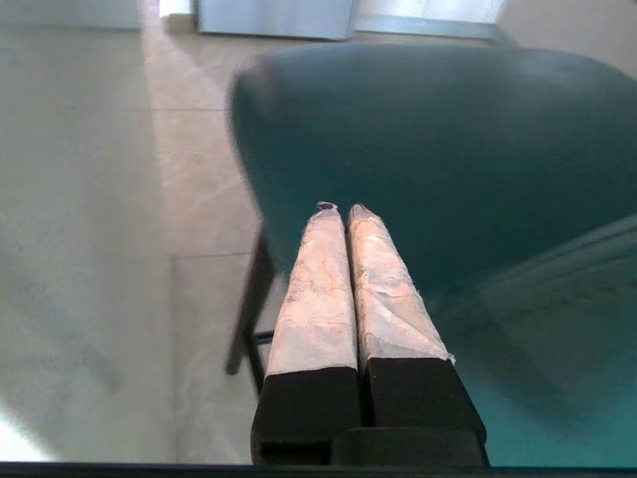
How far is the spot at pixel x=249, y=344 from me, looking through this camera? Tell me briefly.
Around 67.5 centimeters.
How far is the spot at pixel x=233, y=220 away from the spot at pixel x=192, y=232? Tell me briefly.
It's about 11.2 centimeters.
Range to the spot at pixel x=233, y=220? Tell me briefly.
The depth is 111.0 centimeters.
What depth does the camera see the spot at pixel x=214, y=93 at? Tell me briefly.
I'd say 152.0 centimeters.
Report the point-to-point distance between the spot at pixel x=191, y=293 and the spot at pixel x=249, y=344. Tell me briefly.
Approximately 31.3 centimeters.
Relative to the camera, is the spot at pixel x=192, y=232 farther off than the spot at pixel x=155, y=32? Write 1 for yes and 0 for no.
0
